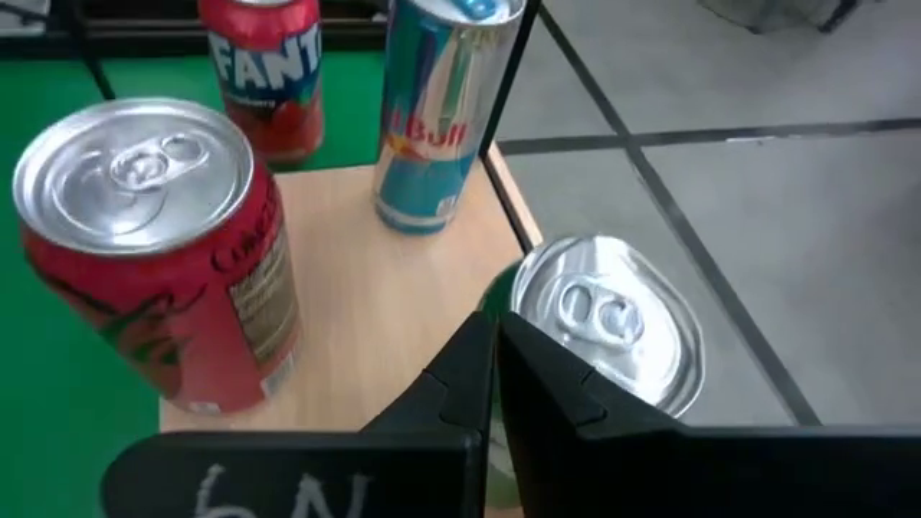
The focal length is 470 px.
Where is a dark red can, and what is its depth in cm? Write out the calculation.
Location: (146, 193)
Endpoints: (95, 326), (257, 160)
Size in pixels = sqrt((257 - 95)**2 + (326 - 160)**2) = 232 px
Physical size ~ 6.1 cm
Distance = focal length * physical size / size in pixels = 470 * 6.1 / 232 = 12.4 cm
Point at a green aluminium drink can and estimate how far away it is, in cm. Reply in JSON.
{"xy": [583, 287], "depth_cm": 10.7}
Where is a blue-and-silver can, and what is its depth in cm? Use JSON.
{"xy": [449, 35], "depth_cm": 17.4}
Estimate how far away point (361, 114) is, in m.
0.385
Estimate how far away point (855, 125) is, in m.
2.182
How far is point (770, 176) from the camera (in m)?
1.830
